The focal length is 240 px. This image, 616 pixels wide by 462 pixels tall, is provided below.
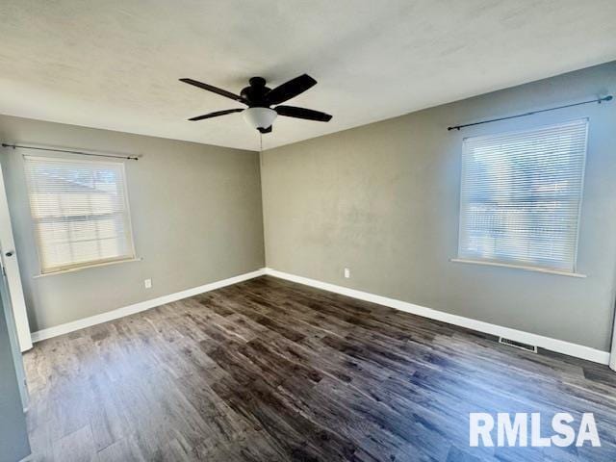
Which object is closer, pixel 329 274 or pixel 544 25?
pixel 544 25

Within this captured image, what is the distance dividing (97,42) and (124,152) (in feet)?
6.96

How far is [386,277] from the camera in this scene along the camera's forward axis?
340 cm

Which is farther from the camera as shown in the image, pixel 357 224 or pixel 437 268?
pixel 357 224

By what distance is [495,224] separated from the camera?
2.55m

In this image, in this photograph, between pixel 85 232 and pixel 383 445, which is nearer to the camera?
pixel 383 445

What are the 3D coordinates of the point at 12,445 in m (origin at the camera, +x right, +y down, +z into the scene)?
(-1.65, 1.20, 1.36)

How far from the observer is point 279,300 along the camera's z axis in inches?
147

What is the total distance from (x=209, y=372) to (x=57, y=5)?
8.52 feet

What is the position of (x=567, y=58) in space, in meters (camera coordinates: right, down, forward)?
(1.99, -1.32, 1.87)

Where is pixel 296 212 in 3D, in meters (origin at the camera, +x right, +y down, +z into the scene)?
(-0.20, -0.34, 4.44)

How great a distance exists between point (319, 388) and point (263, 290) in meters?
2.42

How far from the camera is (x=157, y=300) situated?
12.0 feet

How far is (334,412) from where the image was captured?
1.72 meters

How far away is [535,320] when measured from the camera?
2377mm

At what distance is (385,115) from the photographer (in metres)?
3.03

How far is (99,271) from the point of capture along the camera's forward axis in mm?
3168

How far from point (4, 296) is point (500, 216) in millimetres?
4103

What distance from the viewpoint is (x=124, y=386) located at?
6.64 ft

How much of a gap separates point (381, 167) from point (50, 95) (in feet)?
11.5

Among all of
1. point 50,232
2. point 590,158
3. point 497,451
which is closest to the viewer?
point 497,451

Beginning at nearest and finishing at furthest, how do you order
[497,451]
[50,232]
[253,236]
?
[497,451]
[50,232]
[253,236]

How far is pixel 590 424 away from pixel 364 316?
1931mm
